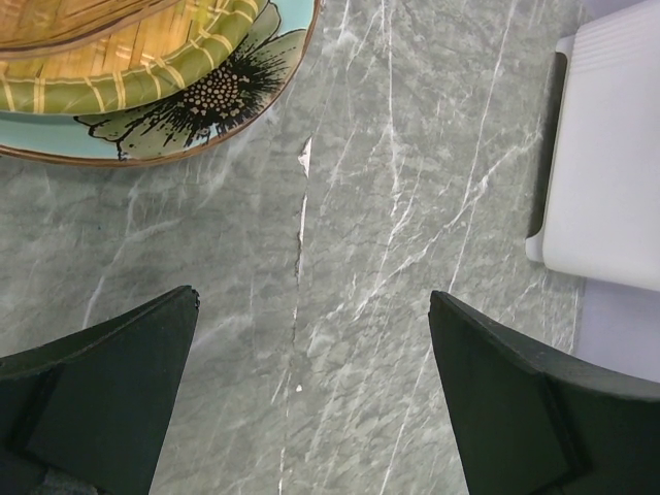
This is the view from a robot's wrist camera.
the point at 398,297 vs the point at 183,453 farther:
The point at 398,297.
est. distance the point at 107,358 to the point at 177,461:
0.18 m.
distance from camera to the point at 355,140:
0.30 m.
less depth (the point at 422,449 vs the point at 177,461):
The point at 177,461.
